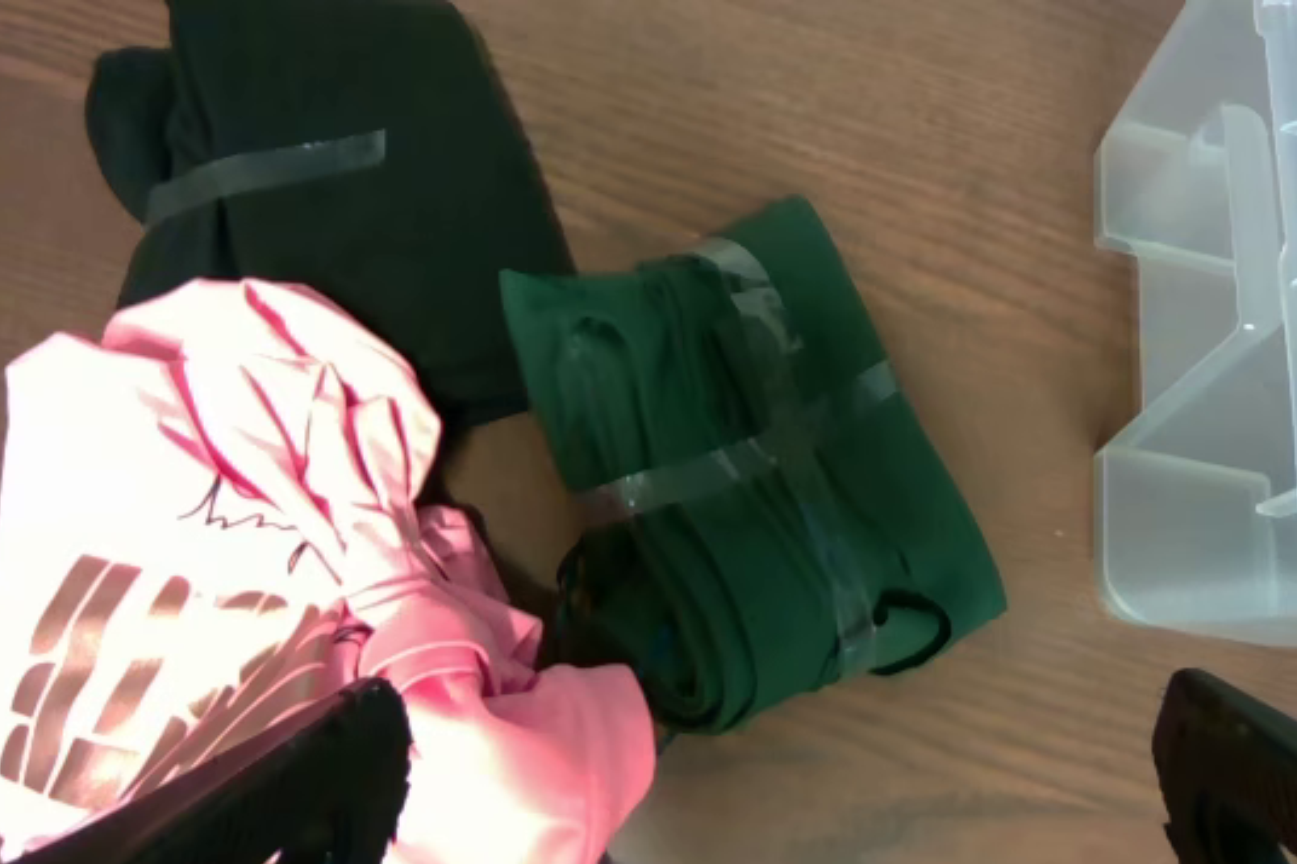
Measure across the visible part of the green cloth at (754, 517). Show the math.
True span ~ 14.7 cm
Edges: (685, 254), (801, 691)
Span in the image = sqrt((801 - 685)**2 + (691 - 254)**2) = 452 px
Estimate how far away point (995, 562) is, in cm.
30.5
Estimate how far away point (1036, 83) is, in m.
0.390
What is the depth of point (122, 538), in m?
0.223
